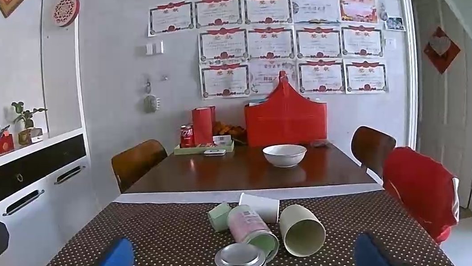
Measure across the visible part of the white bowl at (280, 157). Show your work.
Physical size ≈ 15.1 cm
Edge pixels: (264, 156), (304, 156)
Apparent size = 304 - 264 = 40 px
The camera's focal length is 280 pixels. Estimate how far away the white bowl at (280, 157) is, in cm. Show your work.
Distance from the camera = focal length * physical size / apparent size = 280 * 15.1 / 40 = 105.7 cm
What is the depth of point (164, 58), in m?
1.511
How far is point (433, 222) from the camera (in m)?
0.595
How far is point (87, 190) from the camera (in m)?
1.638
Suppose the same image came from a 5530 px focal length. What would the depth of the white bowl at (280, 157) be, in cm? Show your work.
Distance from the camera = focal length * physical size / apparent size = 5530 * 15.1 / 40 = 2087.6 cm
